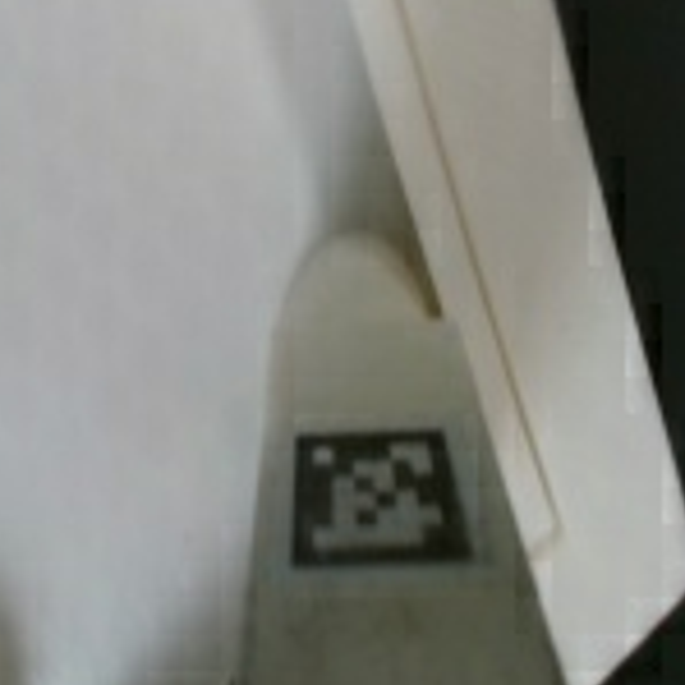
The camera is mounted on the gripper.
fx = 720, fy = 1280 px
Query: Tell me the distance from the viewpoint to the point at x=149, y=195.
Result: 5.8in
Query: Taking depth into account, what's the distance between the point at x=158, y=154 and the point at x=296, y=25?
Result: 1.2in
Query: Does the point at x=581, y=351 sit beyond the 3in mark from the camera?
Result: yes
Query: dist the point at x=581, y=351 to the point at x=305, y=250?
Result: 2.2in
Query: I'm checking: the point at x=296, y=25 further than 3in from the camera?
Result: yes
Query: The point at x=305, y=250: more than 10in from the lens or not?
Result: no
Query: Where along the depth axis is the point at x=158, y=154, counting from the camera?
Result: 5.8in
